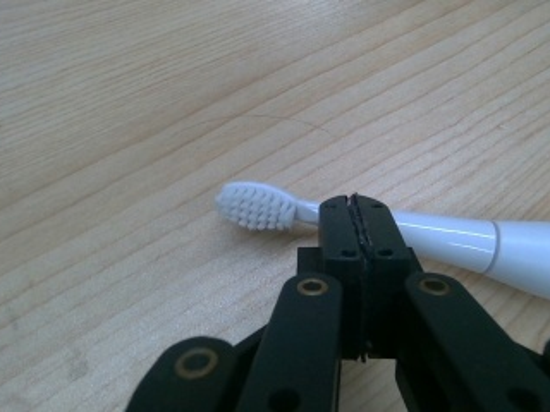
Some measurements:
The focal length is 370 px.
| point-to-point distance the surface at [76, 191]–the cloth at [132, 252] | Cloth not found. |
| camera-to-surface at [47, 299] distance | 12 cm. |
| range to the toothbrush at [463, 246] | 10 cm. |
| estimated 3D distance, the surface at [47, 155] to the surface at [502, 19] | 19 cm. |
